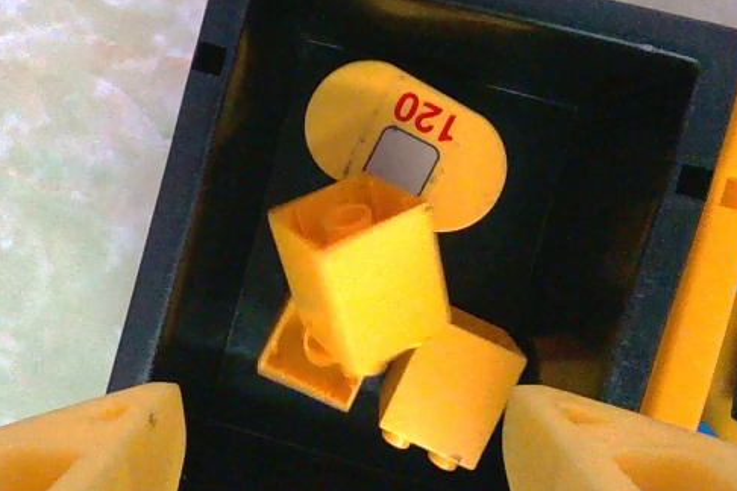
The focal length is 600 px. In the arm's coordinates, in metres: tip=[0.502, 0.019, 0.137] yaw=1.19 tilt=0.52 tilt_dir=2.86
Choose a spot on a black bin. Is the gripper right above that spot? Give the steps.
Black bin: pixel (178, 267)
Going straight down, the gripper lands at: (357, 310)
Offset right in the image ~ -0.042 m
Offset up in the image ~ 0.012 m
Image right, in the arm's axes = (cos(yaw), sin(yaw)) = (cos(1.19), sin(1.19)) = (0.372, 0.928)
Image up, in the arm's axes = (-sin(yaw), cos(yaw)) = (-0.928, 0.372)
Move = offset right * image right + offset up * image up = -0.042 * (0.372, 0.928) + 0.012 * (-0.928, 0.372) = (-0.027, -0.035) m
New position = tip + move = (0.502, 0.019) + (-0.027, -0.035) = (0.475, -0.016) m
Distance to move = sqrt((-0.027)**2 + (-0.035)**2) = 0.044 m
Lined up (within 0.02 m)? 0.044 >= 0.02, so no
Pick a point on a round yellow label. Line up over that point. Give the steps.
Round yellow label: pixel (344, 108)
Going straight down, the gripper lands at: (357, 310)
Offset right in the image ~ -0.005 m
Offset up in the image ~ 0.056 m
Image right, in the arm's axes = (cos(yaw), sin(yaw)) = (cos(1.19), sin(1.19)) = (0.372, 0.928)
Image up, in the arm's axes = (-sin(yaw), cos(yaw)) = (-0.928, 0.372)
Move = offset right * image right + offset up * image up = -0.005 * (0.372, 0.928) + 0.056 * (-0.928, 0.372) = (-0.054, 0.016) m
New position = tip + move = (0.502, 0.019) + (-0.054, 0.016) = (0.448, 0.035) m
Distance to move = sqrt((-0.054)**2 + 0.016**2) = 0.056 m
Lined up before moving (within 0.02 m)? 0.056 >= 0.02, so no
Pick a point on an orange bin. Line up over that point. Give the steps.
Orange bin: pixel (701, 282)
Going straight down, the gripper lands at: (357, 310)
Offset right in the image ~ 0.076 m
Offset up in the image ~ 0.011 m
Image right, in the arm's axes = (cos(yaw), sin(yaw)) = (cos(1.19), sin(1.19)) = (0.372, 0.928)
Image up, in the arm's axes = (-sin(yaw), cos(yaw)) = (-0.928, 0.372)
Move = offset right * image right + offset up * image up = 0.076 * (0.372, 0.928) + 0.011 * (-0.928, 0.372) = (0.018, 0.075) m
New position = tip + move = (0.502, 0.019) + (0.018, 0.075) = (0.520, 0.094) m
Distance to move = sqrt(0.018**2 + 0.075**2) = 0.077 m
Lined up before moving (within 0.02 m)? 0.077 >= 0.02, so no
